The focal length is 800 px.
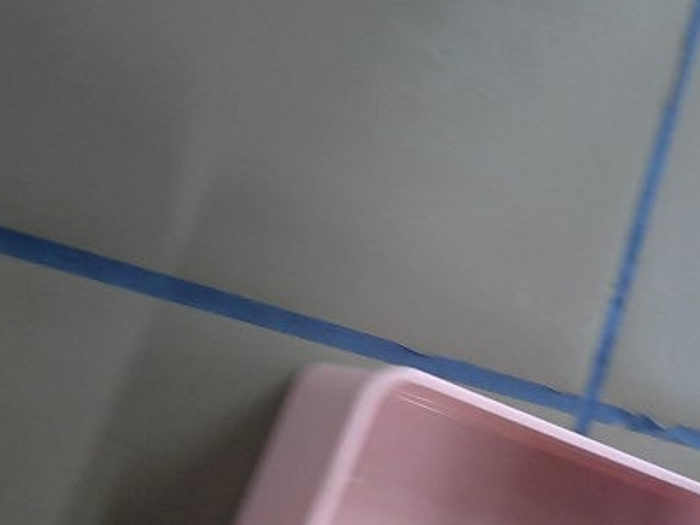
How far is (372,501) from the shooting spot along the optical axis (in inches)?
13.97

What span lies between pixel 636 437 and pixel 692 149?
0.501 ft

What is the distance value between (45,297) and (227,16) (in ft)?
0.429

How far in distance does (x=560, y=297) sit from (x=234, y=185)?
166mm

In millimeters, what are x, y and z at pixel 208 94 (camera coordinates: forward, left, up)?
(330, 56, 67)

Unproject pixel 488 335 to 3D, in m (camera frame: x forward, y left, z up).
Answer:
(0.373, -0.065, -0.034)

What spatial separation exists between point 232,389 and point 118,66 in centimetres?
13.3

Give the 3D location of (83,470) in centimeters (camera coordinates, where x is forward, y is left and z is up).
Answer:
(31.4, 10.3, -8.1)

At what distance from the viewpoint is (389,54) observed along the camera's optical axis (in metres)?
0.356

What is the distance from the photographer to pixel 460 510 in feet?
1.212

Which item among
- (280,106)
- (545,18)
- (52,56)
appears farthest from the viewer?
(545,18)

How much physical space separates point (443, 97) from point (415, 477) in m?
0.173

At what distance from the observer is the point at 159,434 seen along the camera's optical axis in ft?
1.060

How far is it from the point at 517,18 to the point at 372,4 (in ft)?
0.236

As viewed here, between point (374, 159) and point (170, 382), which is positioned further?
point (374, 159)

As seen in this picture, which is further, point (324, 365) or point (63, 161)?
point (324, 365)

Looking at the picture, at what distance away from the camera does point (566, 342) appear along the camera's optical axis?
0.388 metres

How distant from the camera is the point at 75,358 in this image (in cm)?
31.3

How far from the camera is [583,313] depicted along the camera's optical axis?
1.282 feet

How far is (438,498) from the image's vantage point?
0.365 meters

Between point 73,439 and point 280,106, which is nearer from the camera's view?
point 73,439

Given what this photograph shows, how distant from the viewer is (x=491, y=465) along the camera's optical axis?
374 mm

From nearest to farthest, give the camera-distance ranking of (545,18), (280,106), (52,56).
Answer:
(52,56) → (280,106) → (545,18)
